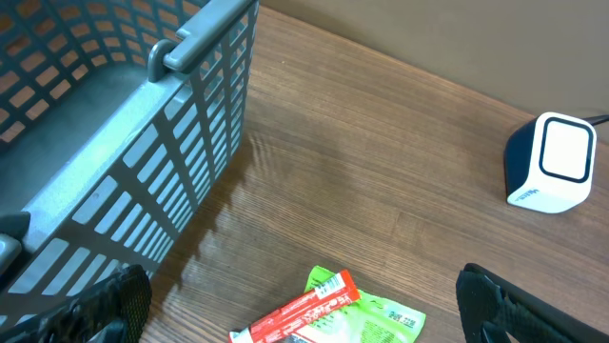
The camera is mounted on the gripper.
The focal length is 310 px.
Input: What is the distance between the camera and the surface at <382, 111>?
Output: The depth of the surface at <382, 111> is 50.5 centimetres.
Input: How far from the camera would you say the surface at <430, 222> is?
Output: The distance between the camera and the surface at <430, 222> comes out to 43.3 centimetres.
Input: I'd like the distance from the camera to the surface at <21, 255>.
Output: The camera is separated from the surface at <21, 255> by 12.5 centimetres.
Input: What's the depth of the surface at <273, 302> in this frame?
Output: The surface at <273, 302> sits 36.2 centimetres from the camera.
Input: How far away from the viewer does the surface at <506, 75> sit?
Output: The picture puts the surface at <506, 75> at a depth of 51.1 centimetres.
